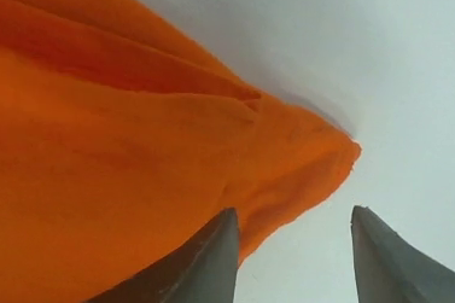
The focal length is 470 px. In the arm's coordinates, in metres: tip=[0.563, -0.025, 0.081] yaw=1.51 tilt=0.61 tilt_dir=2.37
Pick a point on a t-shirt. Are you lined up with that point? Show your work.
T-shirt: at (54, 179)
Spot straight below the gripper: (245, 157)
Error right in the picture: about -0.069 m
Error up in the picture: about 0.005 m, after correcting for the viewing angle (in raw pixels, the point is below the landing spot)
Picture right, in the arm's axes = (cos(yaw), sin(yaw)) = (cos(1.51), sin(1.51)) = (0.061, 0.998)
Picture up, in the arm's axes = (-sin(yaw), cos(yaw)) = (-0.998, 0.061)
Move = error right * picture right + error up * picture up = -0.069 * (0.061, 0.998) + 0.005 * (-0.998, 0.061) = (-0.009, -0.069) m
Goal = tip + move = (0.563, -0.025) + (-0.009, -0.069) = (0.554, -0.094) m
Distance to move = sqrt((-0.009)^2 + (-0.069)^2) = 0.070 m
Lined up (within 0.02 m)? 0.070 >= 0.02, so no
